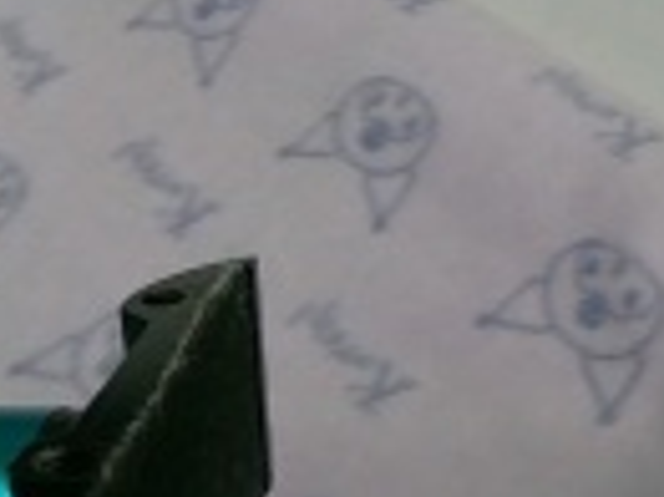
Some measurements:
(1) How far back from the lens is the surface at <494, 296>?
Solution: Roughly 7.0 in.
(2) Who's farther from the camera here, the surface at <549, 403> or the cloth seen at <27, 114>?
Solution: The cloth seen at <27, 114>.
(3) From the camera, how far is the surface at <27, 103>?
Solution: Roughly 9.5 in.
